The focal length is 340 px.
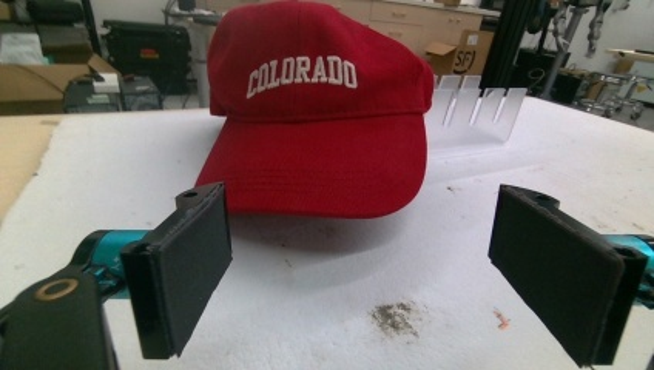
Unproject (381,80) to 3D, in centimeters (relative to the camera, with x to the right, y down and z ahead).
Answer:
(3.7, -7.2, 23.0)

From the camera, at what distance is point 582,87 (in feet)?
10.785

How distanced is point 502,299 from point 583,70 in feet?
13.803

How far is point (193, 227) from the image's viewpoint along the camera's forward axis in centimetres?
7.8

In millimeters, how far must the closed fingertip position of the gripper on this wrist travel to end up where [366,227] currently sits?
119

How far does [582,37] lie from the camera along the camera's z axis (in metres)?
3.240

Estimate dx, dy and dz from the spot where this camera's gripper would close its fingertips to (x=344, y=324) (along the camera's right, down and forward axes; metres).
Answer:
(-0.001, 0.059, 0.045)

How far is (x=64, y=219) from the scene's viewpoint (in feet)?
0.676

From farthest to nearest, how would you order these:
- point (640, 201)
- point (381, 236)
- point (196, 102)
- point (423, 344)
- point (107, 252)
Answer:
point (196, 102), point (640, 201), point (381, 236), point (423, 344), point (107, 252)

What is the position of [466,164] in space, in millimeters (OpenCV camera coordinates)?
(142, -21, 341)

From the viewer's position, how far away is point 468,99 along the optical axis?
1.124 ft

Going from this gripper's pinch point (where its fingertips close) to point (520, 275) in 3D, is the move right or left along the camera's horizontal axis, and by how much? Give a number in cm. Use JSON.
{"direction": "right", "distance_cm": 4.3}

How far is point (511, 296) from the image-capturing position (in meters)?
0.185

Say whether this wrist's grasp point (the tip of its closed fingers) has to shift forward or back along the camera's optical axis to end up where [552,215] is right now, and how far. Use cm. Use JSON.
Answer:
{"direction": "back", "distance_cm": 3.5}

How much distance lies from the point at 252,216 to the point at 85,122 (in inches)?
9.61

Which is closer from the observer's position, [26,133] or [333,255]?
[333,255]

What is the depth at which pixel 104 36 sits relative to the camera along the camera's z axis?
2305 millimetres

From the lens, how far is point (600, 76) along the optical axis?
3273 mm

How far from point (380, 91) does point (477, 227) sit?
0.393ft

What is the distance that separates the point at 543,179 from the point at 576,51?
12.983 feet

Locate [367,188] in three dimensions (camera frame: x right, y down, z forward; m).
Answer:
(0.023, 0.002, 0.190)

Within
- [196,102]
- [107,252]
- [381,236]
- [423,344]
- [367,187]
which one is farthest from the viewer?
[196,102]

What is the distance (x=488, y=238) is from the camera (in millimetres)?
231

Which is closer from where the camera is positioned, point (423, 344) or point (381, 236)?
point (423, 344)

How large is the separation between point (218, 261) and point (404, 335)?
0.105 metres

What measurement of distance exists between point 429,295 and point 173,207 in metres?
0.174

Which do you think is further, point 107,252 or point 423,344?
point 423,344
